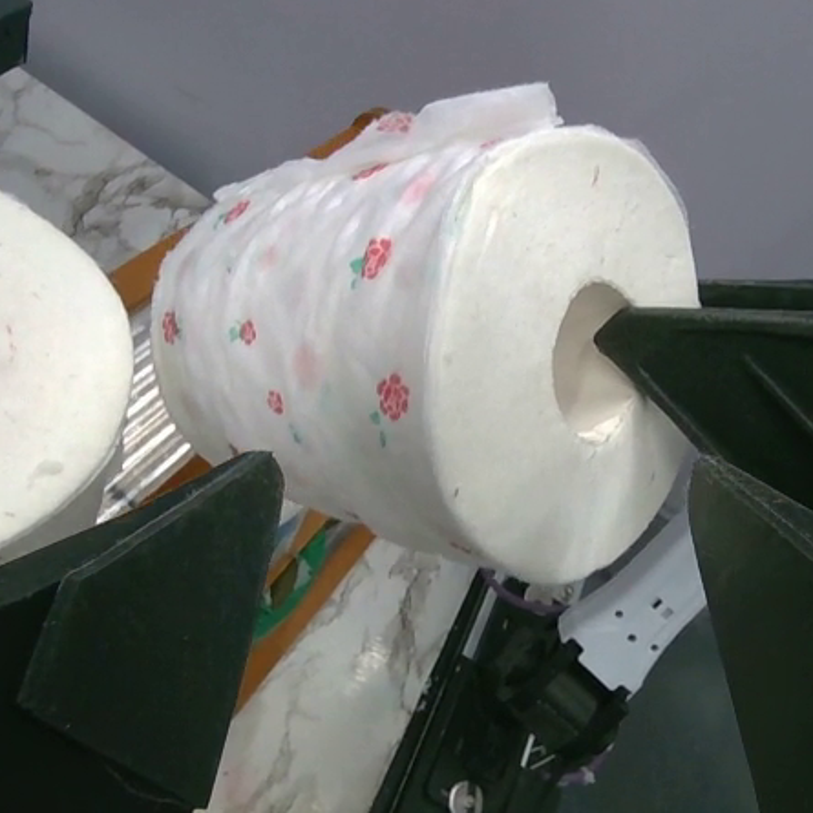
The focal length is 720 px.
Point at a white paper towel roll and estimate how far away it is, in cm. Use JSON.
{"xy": [380, 311], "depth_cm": 13.7}
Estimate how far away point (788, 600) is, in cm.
9.3
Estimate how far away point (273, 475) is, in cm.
14.7
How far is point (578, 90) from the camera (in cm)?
53.7
